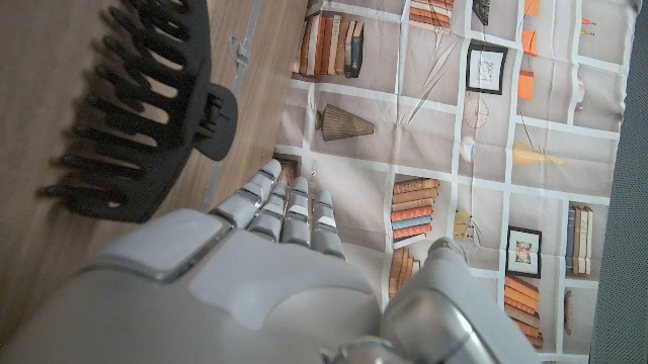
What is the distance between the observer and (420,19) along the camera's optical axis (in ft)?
1.729

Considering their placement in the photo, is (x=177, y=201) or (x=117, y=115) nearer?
(x=117, y=115)

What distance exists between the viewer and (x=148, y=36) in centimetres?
10.0

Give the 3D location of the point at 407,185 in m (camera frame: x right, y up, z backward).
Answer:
(0.186, 0.009, -0.524)

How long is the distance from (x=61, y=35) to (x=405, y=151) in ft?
1.710

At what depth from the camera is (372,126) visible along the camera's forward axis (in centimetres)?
51.7

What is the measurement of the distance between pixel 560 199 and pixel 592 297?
0.247 meters

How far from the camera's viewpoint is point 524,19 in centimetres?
55.6

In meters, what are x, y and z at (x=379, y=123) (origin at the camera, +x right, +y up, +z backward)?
(0.119, 0.141, -0.518)

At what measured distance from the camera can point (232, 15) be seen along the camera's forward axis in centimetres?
20.6

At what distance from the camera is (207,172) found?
8.77 inches

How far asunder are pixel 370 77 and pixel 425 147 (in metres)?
0.198

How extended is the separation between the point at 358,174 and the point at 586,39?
0.674 metres

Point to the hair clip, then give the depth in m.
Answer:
(136, 101), 0.107 m

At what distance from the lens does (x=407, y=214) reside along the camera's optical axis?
1.728 feet

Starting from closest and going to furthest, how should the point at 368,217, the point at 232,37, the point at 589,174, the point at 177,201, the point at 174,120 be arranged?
the point at 174,120
the point at 177,201
the point at 232,37
the point at 368,217
the point at 589,174

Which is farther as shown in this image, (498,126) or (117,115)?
(498,126)

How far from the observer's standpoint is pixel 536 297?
55.5 centimetres
